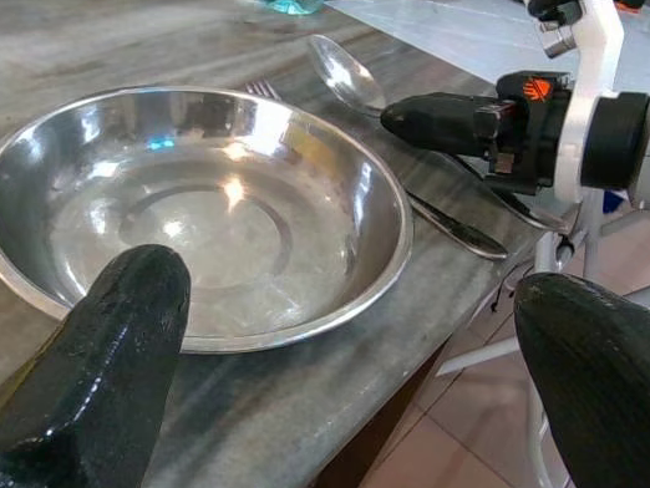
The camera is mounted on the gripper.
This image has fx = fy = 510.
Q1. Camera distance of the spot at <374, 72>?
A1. 39.6 cm

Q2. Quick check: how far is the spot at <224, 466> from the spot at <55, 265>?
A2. 9.6 cm

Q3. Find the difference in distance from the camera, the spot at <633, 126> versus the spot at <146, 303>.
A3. 15.5 cm

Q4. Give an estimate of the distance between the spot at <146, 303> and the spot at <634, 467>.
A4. 7.3 cm

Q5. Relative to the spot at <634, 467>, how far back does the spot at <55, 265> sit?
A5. 11.5 cm

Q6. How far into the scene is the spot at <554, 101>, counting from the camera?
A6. 24.8 cm

